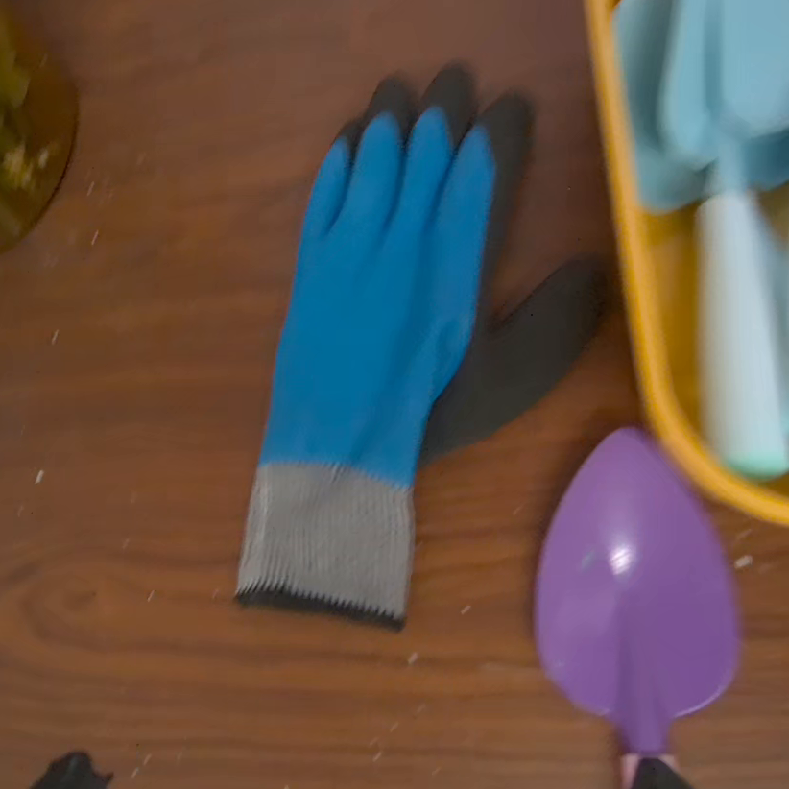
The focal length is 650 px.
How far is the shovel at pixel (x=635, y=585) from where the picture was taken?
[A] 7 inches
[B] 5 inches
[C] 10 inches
[C] 10 inches
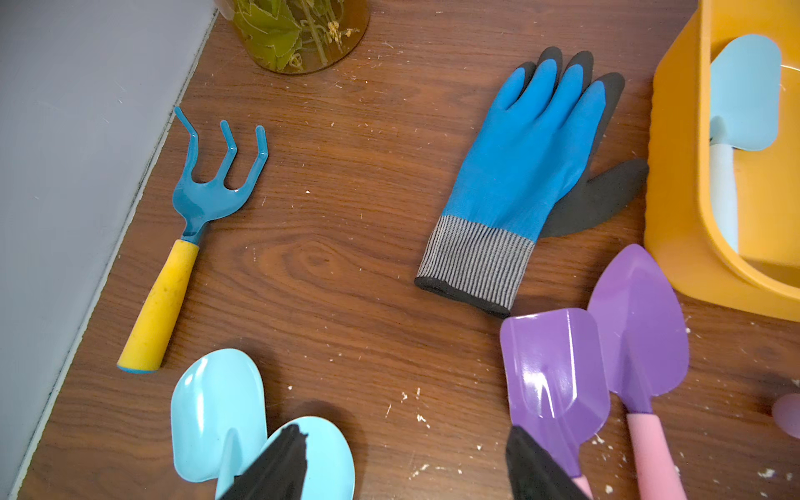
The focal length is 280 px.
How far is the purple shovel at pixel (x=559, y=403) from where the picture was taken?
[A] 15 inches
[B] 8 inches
[B] 8 inches
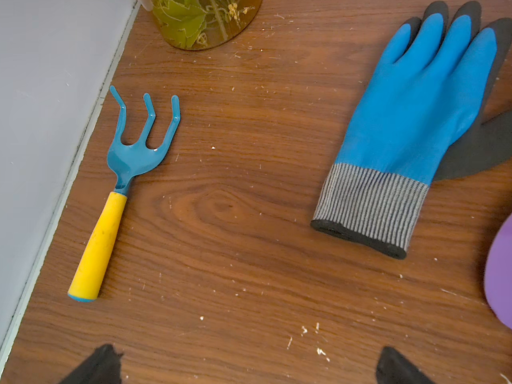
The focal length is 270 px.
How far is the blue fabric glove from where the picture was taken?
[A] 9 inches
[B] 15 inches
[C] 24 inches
[A] 9 inches
